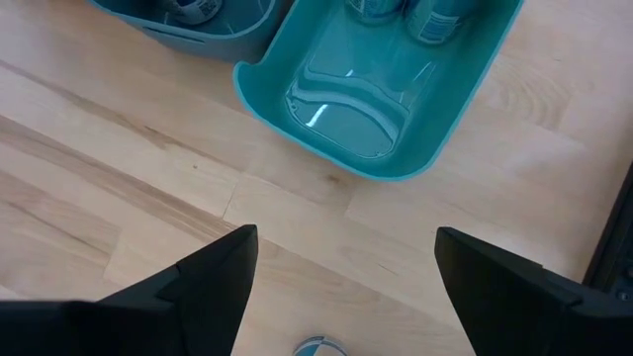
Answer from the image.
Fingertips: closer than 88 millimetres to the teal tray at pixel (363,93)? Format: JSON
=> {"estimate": false}
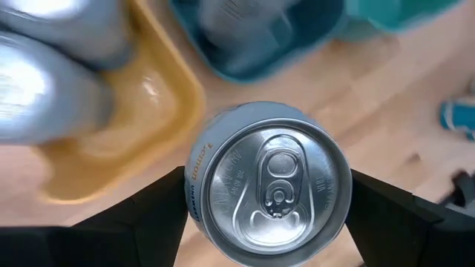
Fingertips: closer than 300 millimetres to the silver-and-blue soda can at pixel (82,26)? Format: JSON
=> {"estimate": true}
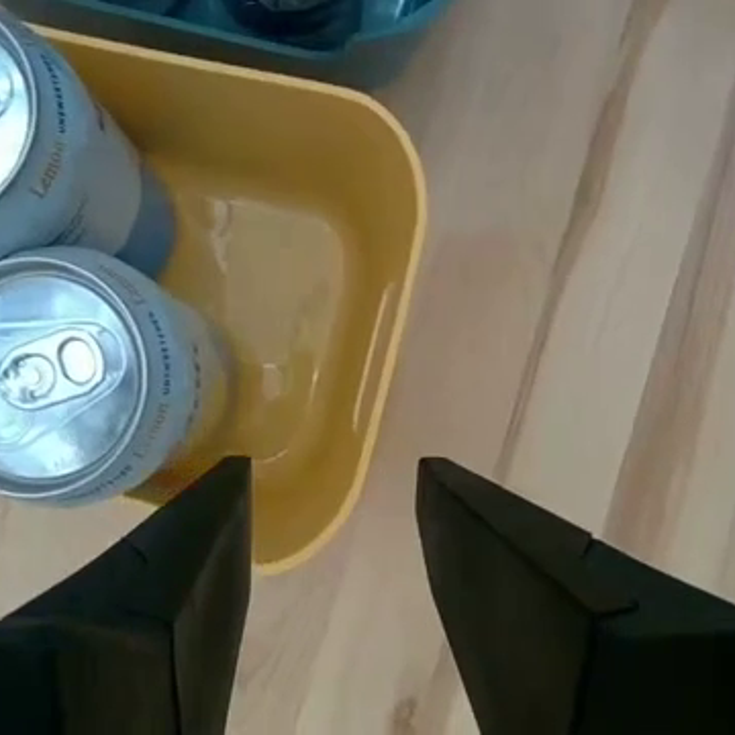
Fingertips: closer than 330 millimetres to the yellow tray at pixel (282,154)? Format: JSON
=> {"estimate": true}
